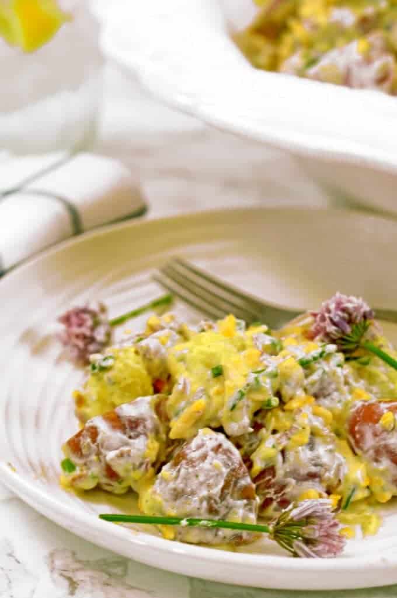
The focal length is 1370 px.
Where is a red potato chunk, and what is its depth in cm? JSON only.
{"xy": [205, 489], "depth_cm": 49.8}
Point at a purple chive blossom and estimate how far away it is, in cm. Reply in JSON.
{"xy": [309, 530], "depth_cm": 49.1}
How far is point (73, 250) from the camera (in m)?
0.705
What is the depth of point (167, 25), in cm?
67.3
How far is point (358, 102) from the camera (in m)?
0.571
